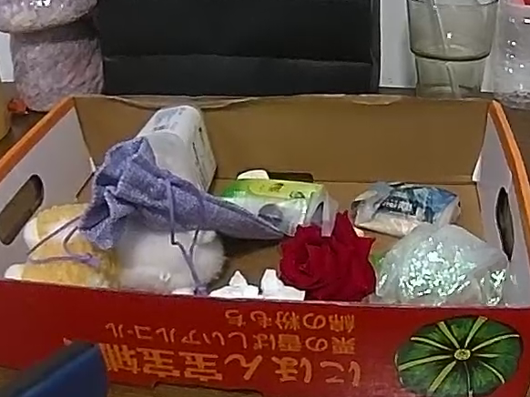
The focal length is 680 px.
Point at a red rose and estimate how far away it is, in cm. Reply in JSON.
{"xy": [330, 265], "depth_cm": 36.2}
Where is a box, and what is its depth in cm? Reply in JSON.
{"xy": [345, 142], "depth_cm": 50.0}
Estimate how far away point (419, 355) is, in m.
0.30
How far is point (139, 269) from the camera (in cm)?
37.7
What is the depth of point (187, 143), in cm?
44.9
